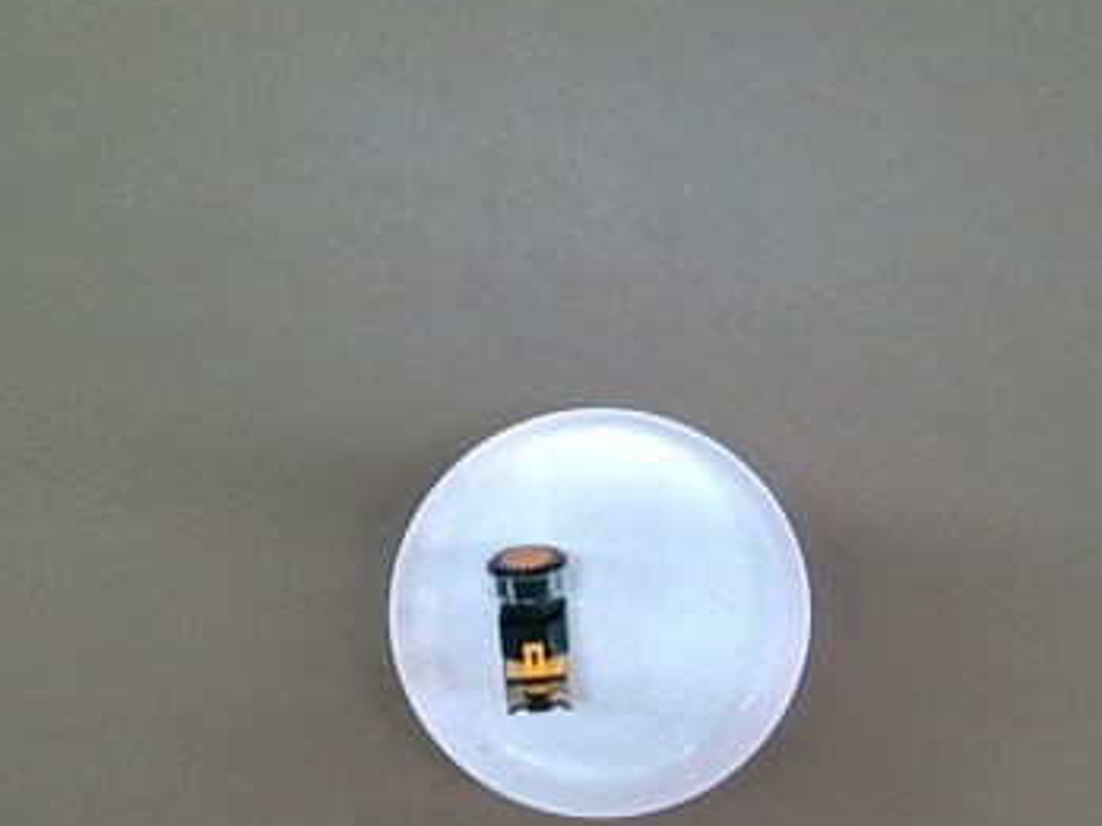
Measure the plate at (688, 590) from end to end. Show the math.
Real span: about 18.5 cm
Edges: (391, 612), (809, 612)
Apparent span = 809 - 391 = 418 px
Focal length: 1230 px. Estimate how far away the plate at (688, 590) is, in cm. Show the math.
Distance from the camera = focal length * real span / apparent span = 1230 * 18.5 / 418 = 54.4 cm
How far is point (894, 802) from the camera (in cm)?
57.2
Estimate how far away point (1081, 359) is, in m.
0.541
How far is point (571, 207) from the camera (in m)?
0.530
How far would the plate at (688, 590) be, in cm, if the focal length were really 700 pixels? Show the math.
Distance from the camera = focal length * real span / apparent span = 700 * 18.5 / 418 = 31.0 cm
